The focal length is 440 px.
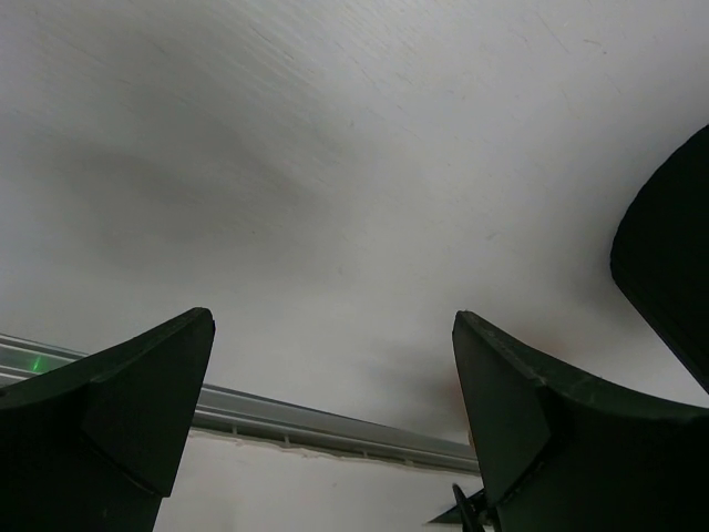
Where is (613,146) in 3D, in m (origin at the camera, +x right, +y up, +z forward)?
(0.156, 0.072, 0.251)

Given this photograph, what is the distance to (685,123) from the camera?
0.250 meters

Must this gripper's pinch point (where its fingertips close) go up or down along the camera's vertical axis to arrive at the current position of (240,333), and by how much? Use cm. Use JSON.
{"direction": "down", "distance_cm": 2.5}

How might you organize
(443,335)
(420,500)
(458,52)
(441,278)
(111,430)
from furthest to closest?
(420,500) > (443,335) > (441,278) > (458,52) > (111,430)

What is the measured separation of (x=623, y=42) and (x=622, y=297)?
0.211m

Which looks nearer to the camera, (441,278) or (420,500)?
(441,278)

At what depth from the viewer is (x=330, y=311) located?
0.964 feet

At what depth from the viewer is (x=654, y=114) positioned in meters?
0.242

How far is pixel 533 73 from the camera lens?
213mm

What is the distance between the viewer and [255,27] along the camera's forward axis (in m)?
0.178

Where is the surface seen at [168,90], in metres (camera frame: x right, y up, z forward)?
(-0.077, 0.078, 0.187)

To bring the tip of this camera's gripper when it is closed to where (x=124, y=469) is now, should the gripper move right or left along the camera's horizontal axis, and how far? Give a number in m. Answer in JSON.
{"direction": "left", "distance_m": 0.043}

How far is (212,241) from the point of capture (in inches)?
9.44

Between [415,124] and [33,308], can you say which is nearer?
[415,124]

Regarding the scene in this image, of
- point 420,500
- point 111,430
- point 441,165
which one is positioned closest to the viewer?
point 111,430

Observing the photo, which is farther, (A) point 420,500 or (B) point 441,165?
(A) point 420,500

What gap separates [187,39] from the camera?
0.578 ft

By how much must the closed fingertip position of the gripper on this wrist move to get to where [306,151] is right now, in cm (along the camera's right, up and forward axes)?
(-1.5, 7.6, 6.8)

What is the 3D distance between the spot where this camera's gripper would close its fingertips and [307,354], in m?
0.175

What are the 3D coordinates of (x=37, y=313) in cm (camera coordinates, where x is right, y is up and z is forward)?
(-17.8, -2.5, 24.8)

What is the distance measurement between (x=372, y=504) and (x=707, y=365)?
0.388 m

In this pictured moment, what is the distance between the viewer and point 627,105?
23.5 centimetres

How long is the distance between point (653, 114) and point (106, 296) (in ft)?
1.074

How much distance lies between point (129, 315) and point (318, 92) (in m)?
0.173

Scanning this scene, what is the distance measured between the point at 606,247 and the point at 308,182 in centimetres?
22.1

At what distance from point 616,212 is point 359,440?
0.963 feet

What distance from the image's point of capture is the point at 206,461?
0.376m
